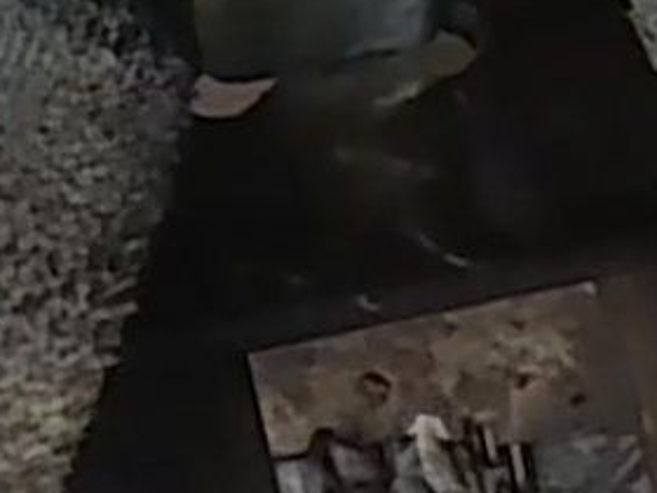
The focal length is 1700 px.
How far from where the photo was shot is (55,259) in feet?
0.635

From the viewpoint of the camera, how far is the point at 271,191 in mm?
297

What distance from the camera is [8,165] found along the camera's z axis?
0.624 feet

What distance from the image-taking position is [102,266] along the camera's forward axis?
7.79 inches

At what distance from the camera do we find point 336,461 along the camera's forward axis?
90.7 centimetres

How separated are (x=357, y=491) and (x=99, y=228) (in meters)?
0.715

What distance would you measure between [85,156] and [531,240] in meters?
0.194

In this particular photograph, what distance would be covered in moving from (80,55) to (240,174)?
10.4cm

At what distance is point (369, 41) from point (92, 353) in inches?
4.32

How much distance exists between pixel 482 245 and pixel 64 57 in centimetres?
19.5

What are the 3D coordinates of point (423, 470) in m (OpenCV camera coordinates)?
(0.050, 0.118, 0.903)

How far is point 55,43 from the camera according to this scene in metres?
0.190

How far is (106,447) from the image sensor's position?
0.260m

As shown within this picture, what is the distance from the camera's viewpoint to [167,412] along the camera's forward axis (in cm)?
26.6

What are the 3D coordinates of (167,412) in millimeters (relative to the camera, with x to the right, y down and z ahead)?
(-25, 26, 266)

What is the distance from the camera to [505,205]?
1.232 feet

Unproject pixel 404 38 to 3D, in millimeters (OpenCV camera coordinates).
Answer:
(13, -36, 296)
